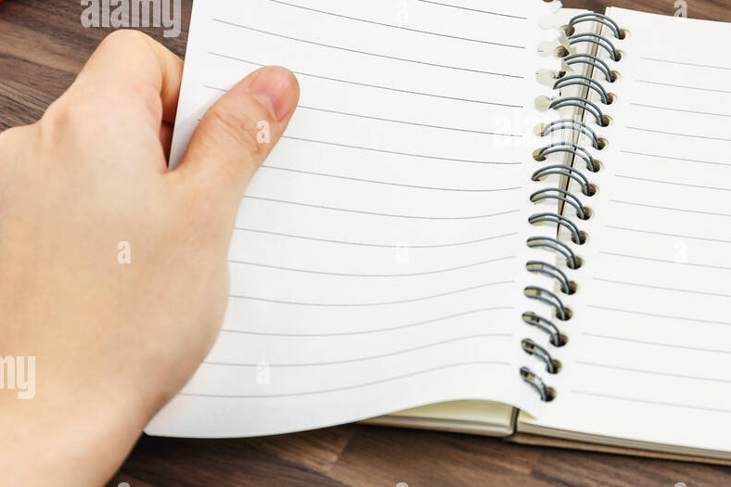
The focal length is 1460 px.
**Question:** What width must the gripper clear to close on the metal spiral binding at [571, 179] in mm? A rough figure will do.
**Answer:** 18

